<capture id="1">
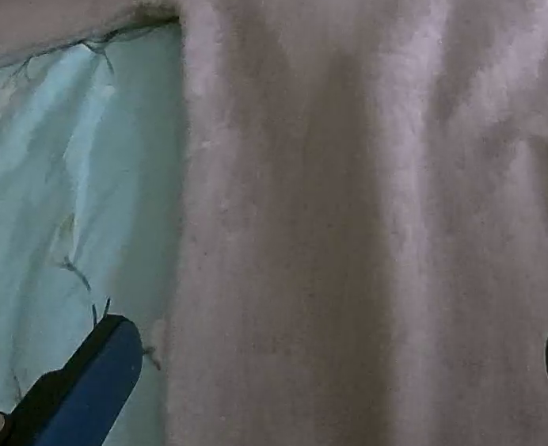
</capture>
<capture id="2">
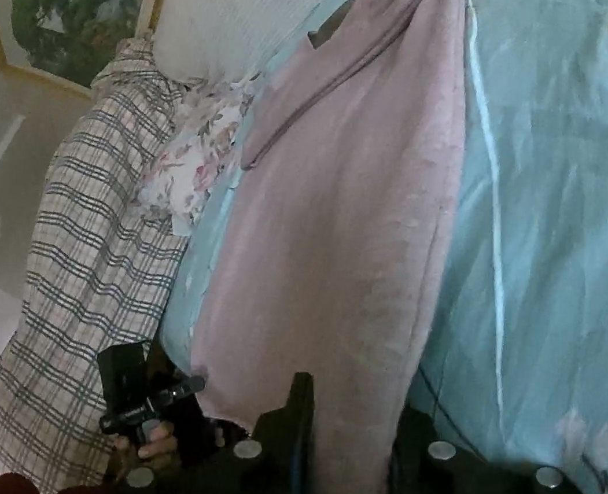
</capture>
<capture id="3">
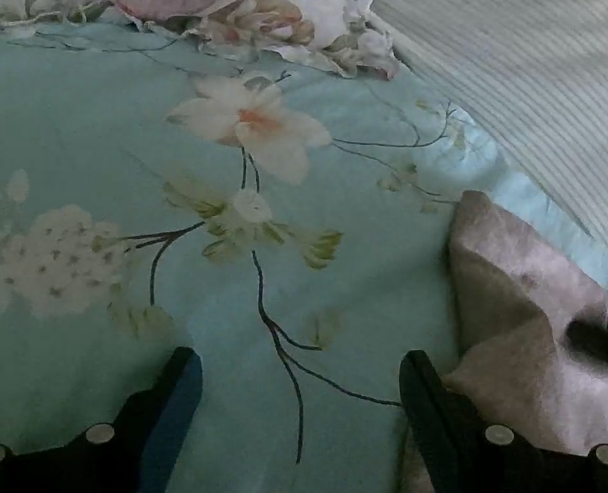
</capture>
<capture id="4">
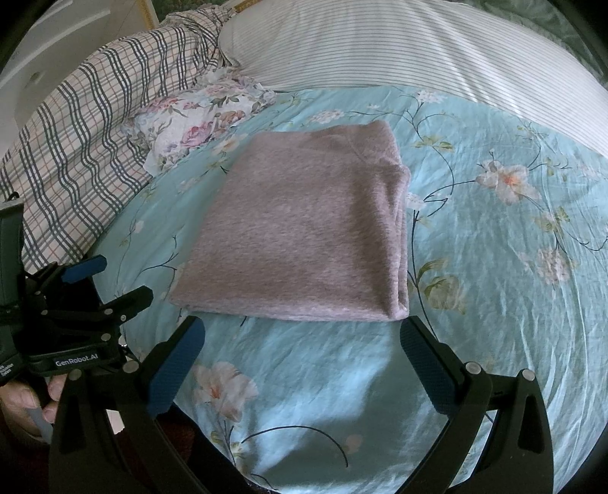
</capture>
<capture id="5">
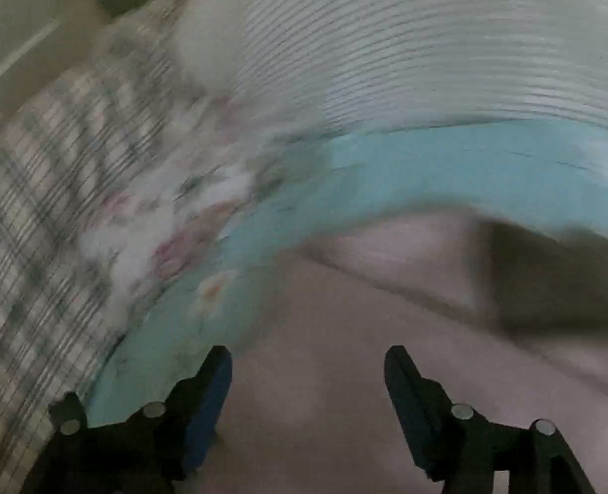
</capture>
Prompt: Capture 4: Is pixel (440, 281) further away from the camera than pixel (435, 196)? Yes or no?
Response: no

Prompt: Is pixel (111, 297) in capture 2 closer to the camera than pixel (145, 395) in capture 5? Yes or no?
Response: no

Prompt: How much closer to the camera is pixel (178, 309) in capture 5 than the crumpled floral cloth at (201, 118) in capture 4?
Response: 204 mm

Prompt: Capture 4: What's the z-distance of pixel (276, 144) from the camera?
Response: 315 mm

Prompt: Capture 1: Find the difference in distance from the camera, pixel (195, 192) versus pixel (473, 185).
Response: 29 mm

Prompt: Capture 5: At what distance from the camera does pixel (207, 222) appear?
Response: 387 mm

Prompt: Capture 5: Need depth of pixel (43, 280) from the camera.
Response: 382 mm

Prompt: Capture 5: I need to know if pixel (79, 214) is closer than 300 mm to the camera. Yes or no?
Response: no

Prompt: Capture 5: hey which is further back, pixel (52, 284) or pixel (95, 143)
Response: pixel (95, 143)

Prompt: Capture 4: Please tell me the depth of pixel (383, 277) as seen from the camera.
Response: 165 mm

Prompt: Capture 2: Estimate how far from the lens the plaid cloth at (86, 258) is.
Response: 728 mm

